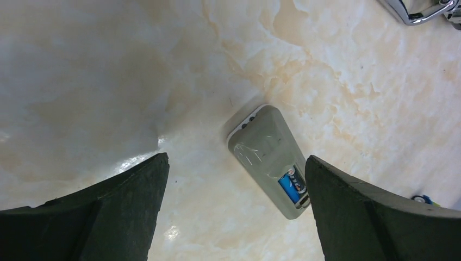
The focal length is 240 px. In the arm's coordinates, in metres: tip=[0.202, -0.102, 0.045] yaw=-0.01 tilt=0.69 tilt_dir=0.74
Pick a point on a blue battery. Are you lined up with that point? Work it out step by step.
Blue battery: at (287, 185)
Spot straight below the gripper: (210, 139)
Offset right in the picture: about 0.064 m
Offset up in the picture: about -0.052 m
Picture right, in the arm's axes = (cos(yaw), sin(yaw)) = (cos(-0.01), sin(-0.01)) = (1.000, -0.010)
Picture up, in the arm's axes = (-sin(yaw), cos(yaw)) = (0.010, 1.000)
Move = offset right * picture right + offset up * picture up = 0.064 * (1.000, -0.010) + (-0.052) * (0.010, 1.000) = (0.063, -0.053) m
Goal = tip + move = (0.202, -0.102) + (0.063, -0.053) = (0.265, -0.155) m
Length of the move = sqrt(0.063^2 + (-0.053)^2) = 0.082 m
Lined up (within 0.02 m)? 0.082 >= 0.02, so no
